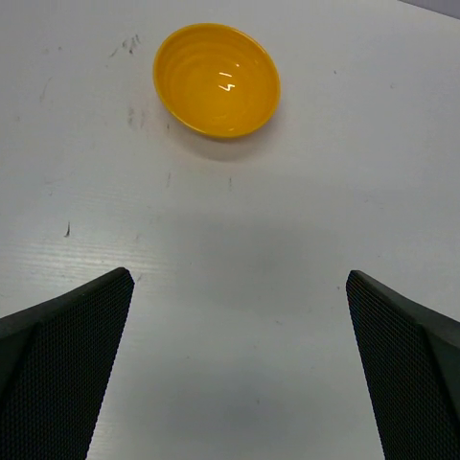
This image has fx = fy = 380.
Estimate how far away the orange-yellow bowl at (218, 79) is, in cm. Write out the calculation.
Real size ≈ 12.3 cm
Edges: (171, 35), (262, 125)
Apparent size = √((262 − 171)² + (125 − 35)²) = 128 px
Distance = focal length × real size / apparent size = 380 × 12.3 / 128 = 36.5 cm
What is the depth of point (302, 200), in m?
0.412
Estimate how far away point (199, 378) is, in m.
0.346
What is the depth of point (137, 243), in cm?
35.8
